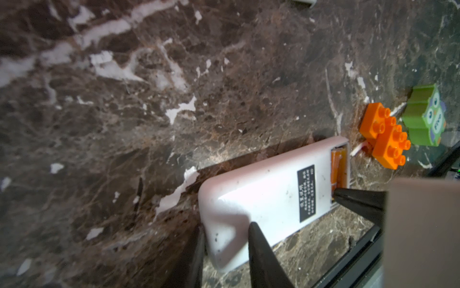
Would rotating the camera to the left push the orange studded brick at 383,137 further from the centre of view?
Yes
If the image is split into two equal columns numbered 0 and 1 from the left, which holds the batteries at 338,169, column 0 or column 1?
Column 1
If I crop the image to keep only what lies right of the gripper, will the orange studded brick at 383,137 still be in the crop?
Yes
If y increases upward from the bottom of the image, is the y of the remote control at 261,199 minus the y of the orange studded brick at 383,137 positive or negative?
Negative
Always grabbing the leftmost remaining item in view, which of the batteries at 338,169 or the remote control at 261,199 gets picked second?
The batteries
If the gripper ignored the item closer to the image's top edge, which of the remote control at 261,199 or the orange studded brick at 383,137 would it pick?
The remote control
